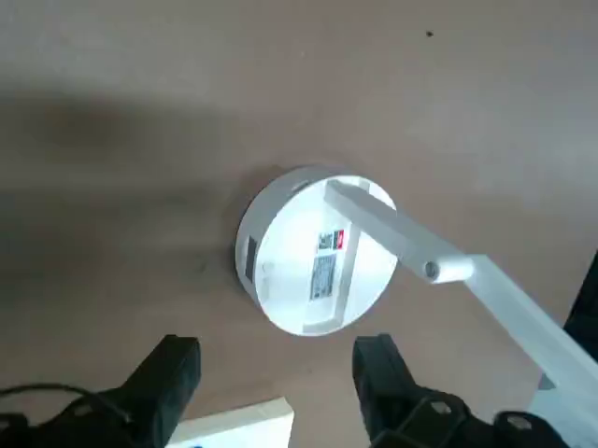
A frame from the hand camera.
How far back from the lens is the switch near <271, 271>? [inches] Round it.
about 9 inches
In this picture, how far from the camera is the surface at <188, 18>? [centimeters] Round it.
about 19 centimeters
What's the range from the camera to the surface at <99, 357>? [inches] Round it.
about 9 inches
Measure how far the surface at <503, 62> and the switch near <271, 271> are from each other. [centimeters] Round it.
about 27 centimeters
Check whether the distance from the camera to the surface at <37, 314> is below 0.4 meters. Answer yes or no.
yes
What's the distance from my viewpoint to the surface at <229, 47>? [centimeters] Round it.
about 20 centimeters
